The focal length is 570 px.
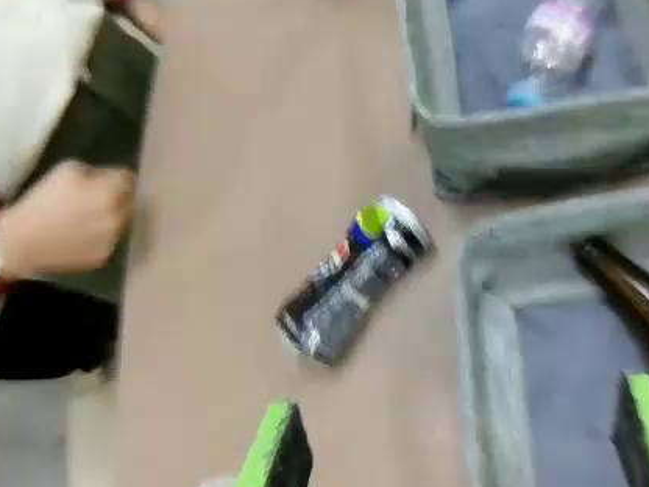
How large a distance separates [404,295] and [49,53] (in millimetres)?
451

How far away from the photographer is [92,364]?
1.479 metres

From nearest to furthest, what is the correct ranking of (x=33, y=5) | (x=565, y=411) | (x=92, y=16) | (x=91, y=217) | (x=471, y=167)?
(x=565, y=411)
(x=471, y=167)
(x=91, y=217)
(x=33, y=5)
(x=92, y=16)

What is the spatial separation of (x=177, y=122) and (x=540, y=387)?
0.461 metres

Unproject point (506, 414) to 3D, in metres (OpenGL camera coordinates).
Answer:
(0.126, -0.119, -0.368)

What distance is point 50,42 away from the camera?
21.39 inches

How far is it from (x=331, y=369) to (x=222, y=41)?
403mm

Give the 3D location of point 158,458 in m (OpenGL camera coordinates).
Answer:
(-0.153, -0.194, -0.476)

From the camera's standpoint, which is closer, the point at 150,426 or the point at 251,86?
the point at 150,426

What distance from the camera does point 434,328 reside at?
42.0cm

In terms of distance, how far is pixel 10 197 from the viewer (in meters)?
0.538

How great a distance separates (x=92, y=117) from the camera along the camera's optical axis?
626 mm

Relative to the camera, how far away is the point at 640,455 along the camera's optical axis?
102 mm

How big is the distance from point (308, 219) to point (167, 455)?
24.8cm

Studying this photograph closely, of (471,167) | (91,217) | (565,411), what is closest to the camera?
(565,411)

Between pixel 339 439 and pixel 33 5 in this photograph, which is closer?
pixel 339 439

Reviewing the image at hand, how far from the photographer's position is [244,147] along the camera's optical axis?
21.87 inches

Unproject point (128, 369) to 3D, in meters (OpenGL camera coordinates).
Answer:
(-0.192, -0.121, -0.522)

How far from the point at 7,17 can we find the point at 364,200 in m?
0.420

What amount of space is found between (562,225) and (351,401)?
0.678 ft

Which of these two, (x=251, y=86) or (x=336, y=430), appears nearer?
(x=336, y=430)

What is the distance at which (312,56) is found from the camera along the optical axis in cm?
56.2

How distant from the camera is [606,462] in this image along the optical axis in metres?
0.333
